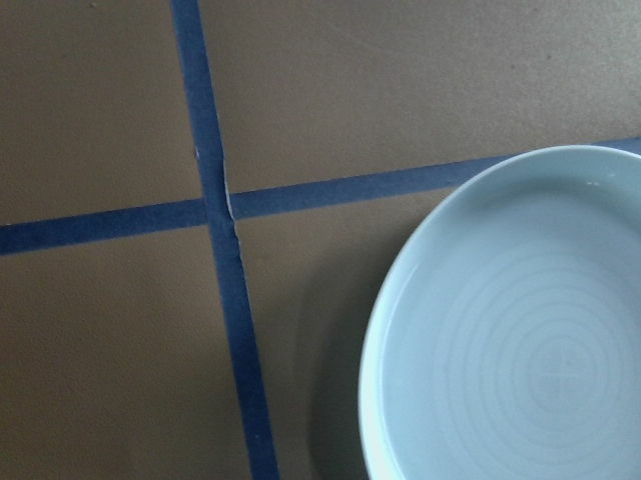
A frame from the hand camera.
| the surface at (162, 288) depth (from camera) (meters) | 0.176 |
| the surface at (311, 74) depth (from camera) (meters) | 0.190 |
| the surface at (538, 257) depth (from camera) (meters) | 0.198 |
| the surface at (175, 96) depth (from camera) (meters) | 0.179 |
